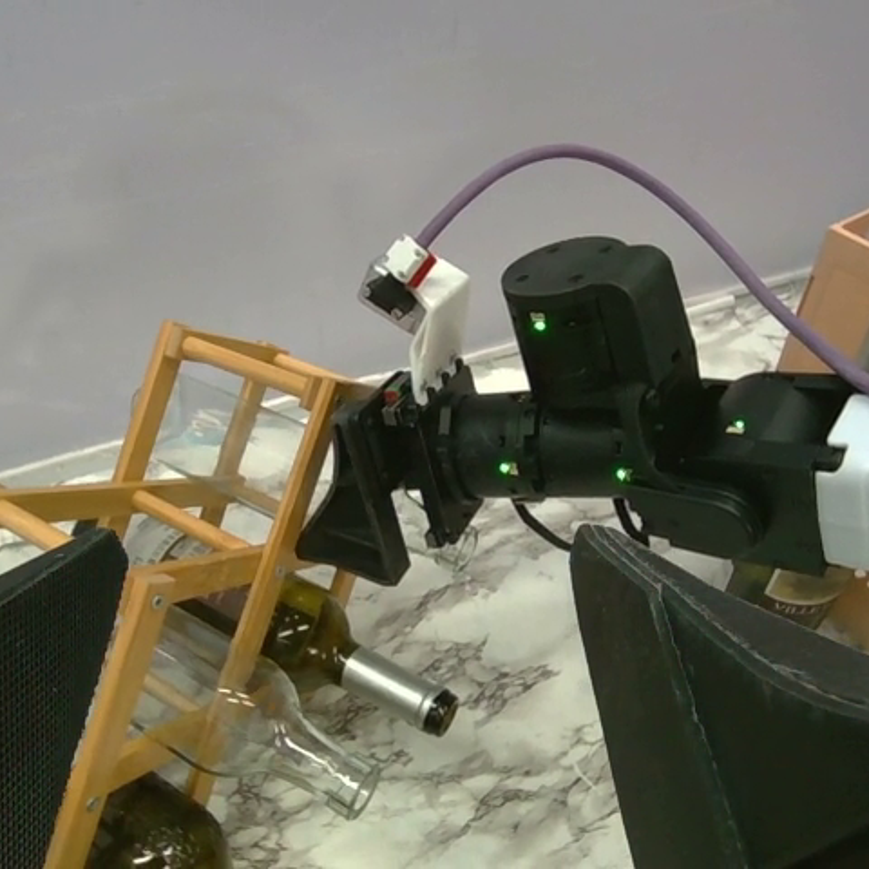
If I tell the robot to shift its gripper rightward in the camera frame, will that help it reach the wine bottle located at column 160, row 831? -> no
After flipping this image so left swaps with right, is the wine bottle located at column 160, row 831 on the right or left? -> right
When the wooden wine rack located at column 118, row 759 is dragged toward the photo's centre, which side of it leads, left or right? -> right
